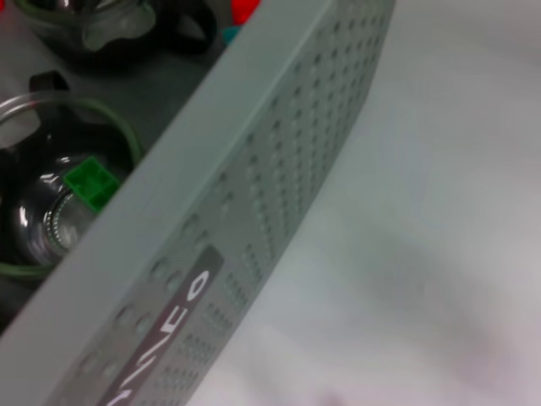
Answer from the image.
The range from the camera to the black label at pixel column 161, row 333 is 11.3 cm.
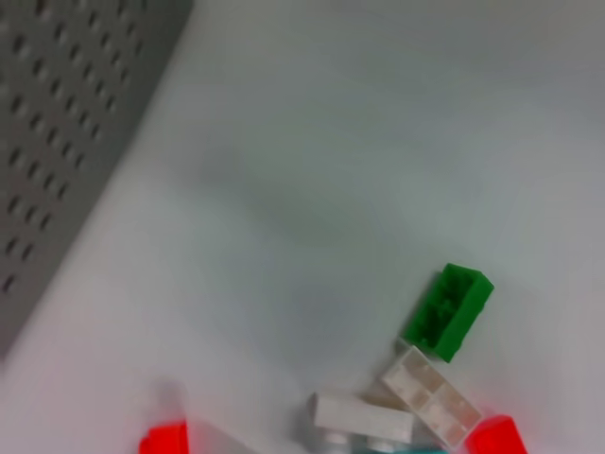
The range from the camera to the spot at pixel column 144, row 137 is 21.3 cm.
